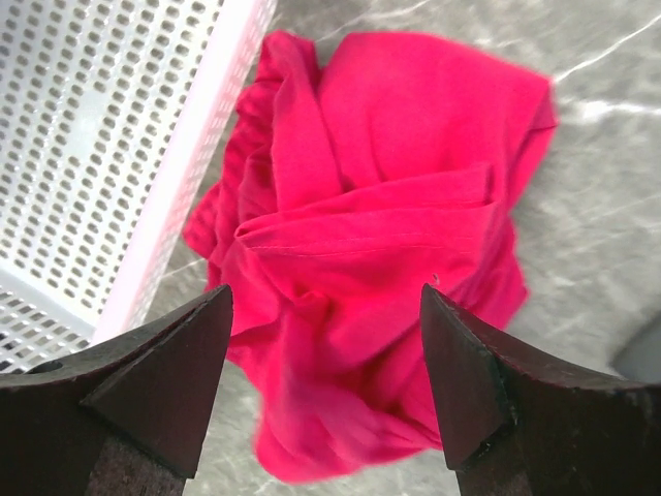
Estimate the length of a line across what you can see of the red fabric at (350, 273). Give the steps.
Actual size ≈ 25.5 cm
Endpoints: (269, 470), (447, 41)
Size in the image = sqrt((447 - 269)^2 + (470 - 41)^2) = 464 px
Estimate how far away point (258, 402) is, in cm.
30.3
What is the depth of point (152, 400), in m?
0.088
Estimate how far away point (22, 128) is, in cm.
30.7
